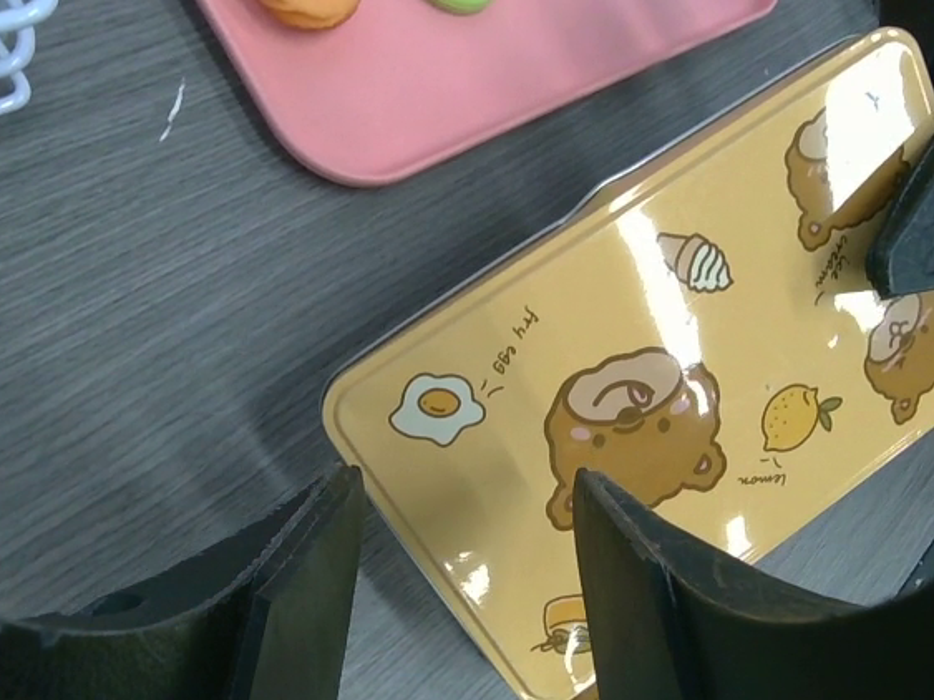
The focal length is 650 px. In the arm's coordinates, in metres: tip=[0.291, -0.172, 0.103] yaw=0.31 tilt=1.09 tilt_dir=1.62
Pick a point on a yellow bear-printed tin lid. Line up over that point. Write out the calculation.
Yellow bear-printed tin lid: pixel (690, 344)
Going straight down, the gripper lands at: (429, 483)
Offset right in the image ≈ 0.061 m
Offset up in the image ≈ 0.037 m
Image right, in the arm's axes = (cos(yaw), sin(yaw)) = (cos(0.31), sin(0.31)) = (0.952, 0.305)
Image up, in the arm's axes = (-sin(yaw), cos(yaw)) = (-0.305, 0.952)
Move = offset right * image right + offset up * image up = 0.061 * (0.952, 0.305) + 0.037 * (-0.305, 0.952) = (0.047, 0.054) m
Goal = tip + move = (0.291, -0.172) + (0.047, 0.054) = (0.338, -0.118) m
Length of the move = sqrt(0.047^2 + 0.054^2) = 0.072 m
Lined up before moving (within 0.02 m)? 0.072 >= 0.02, so no
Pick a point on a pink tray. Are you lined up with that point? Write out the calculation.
Pink tray: pixel (392, 92)
Going straight down, the gripper lands at: (429, 483)
Offset right in the image ≈ 0.006 m (as if seen from straight overhead; perspective puts the point's pixel left of the landing spot)
Offset up in the image ≈ 0.148 m
Image right, in the arm's axes = (cos(yaw), sin(yaw)) = (cos(0.31), sin(0.31)) = (0.952, 0.305)
Image up, in the arm's axes = (-sin(yaw), cos(yaw)) = (-0.305, 0.952)
Move = offset right * image right + offset up * image up = 0.006 * (0.952, 0.305) + 0.148 * (-0.305, 0.952) = (-0.039, 0.143) m
Goal = tip + move = (0.291, -0.172) + (-0.039, 0.143) = (0.252, -0.029) m
Length of the move = sqrt((-0.039)^2 + 0.143^2) = 0.148 m
Lined up (within 0.02 m)? 0.148 >= 0.02, so no
